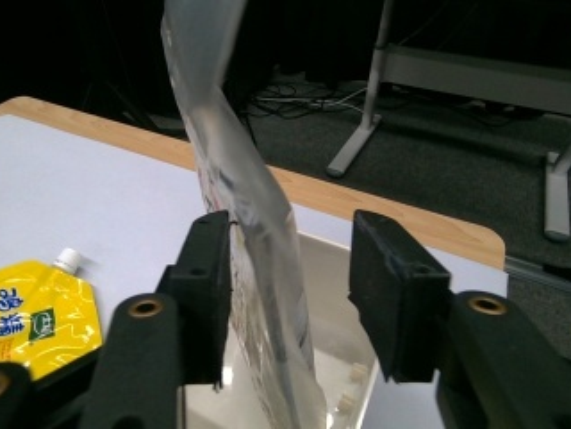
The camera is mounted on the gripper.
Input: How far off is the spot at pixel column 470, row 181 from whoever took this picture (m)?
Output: 1.563 m
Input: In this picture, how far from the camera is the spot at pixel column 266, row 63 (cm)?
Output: 206.1 cm
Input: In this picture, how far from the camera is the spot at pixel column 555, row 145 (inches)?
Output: 69.7 in
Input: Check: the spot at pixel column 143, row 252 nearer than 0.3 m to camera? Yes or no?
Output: No
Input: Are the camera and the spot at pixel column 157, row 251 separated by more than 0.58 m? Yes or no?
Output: No
